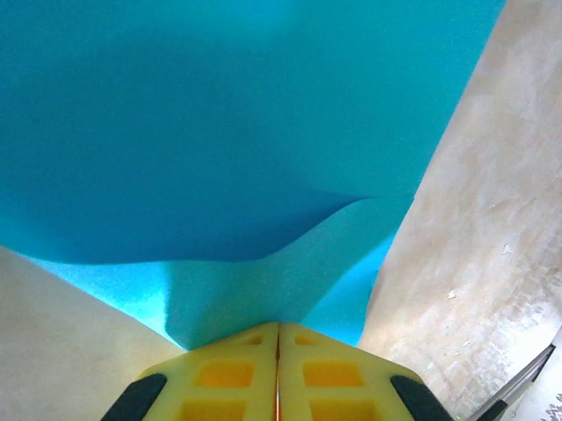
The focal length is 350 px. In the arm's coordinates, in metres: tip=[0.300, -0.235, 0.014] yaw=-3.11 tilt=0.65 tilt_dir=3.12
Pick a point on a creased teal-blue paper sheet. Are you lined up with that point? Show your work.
Creased teal-blue paper sheet: at (213, 160)
Where the gripper would land if lowered straight down: (278, 339)
Offset right in the picture: about -0.014 m
Offset up in the picture: about 0.054 m
Picture right, in the arm's axes = (cos(yaw), sin(yaw)) = (cos(-3.11), sin(-3.11)) = (-1.000, -0.032)
Picture up, in the arm's axes = (-sin(yaw), cos(yaw)) = (0.032, -1.000)
Move = offset right * picture right + offset up * picture up = -0.014 * (-1.000, -0.032) + 0.054 * (0.032, -1.000) = (0.016, -0.054) m
Target = tip + move = (0.300, -0.235) + (0.016, -0.054) = (0.316, -0.289) m
Length of the move = sqrt(0.016^2 + (-0.054)^2) = 0.056 m
Lined up (within 0.02 m)? 0.056 >= 0.02, so no
